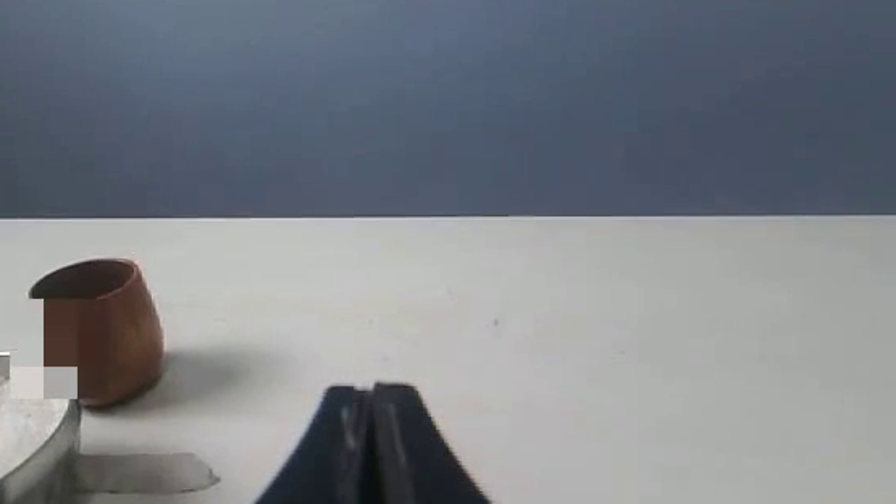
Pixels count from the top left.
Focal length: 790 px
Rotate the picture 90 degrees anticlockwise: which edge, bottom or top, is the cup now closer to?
Bottom
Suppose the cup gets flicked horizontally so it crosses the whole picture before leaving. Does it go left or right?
Right
